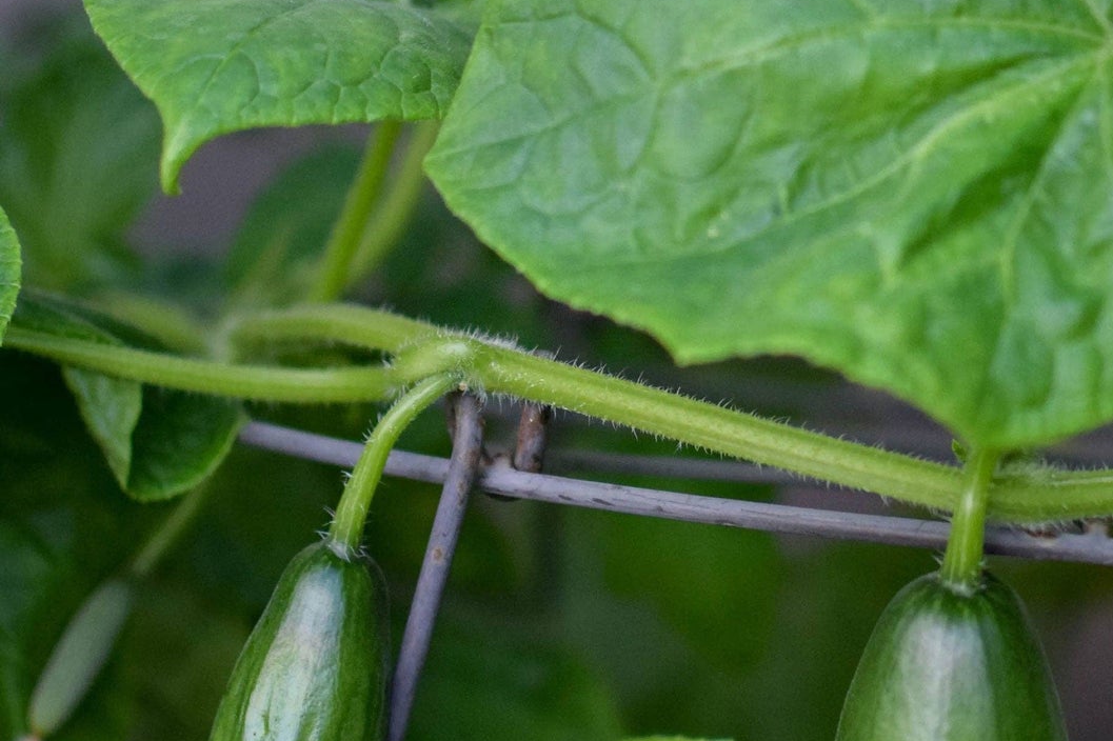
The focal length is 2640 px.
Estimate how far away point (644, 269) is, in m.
0.306
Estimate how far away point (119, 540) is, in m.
0.434
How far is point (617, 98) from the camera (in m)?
0.320
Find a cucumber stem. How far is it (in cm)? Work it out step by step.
Pixel: (375, 461)
Endpoints: (331, 545), (437, 374)
Size in pixels = sqrt((437 - 331)^2 + (545 - 374)^2) = 201 px
Actual size: about 2.6 cm
Depth = focal length * actual size / size in pixels = 2640 * 2.6 / 201 = 34.1 cm
